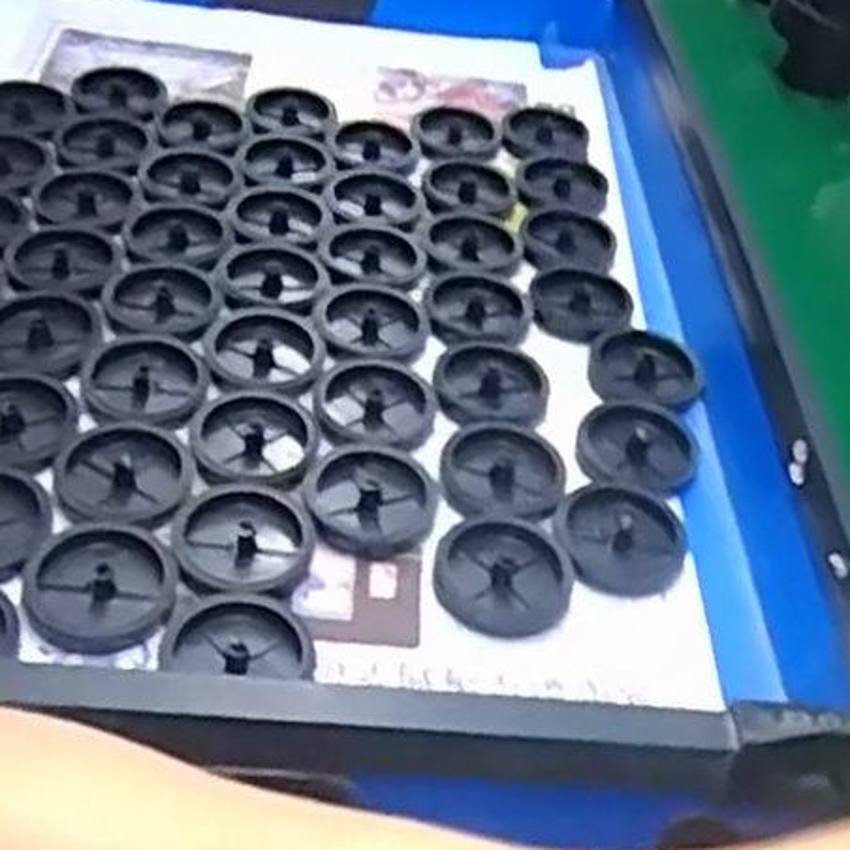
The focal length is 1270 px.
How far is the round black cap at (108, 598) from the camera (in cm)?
47.0
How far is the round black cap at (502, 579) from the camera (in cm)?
49.2
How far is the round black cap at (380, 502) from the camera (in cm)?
52.2
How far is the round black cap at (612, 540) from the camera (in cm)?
51.3
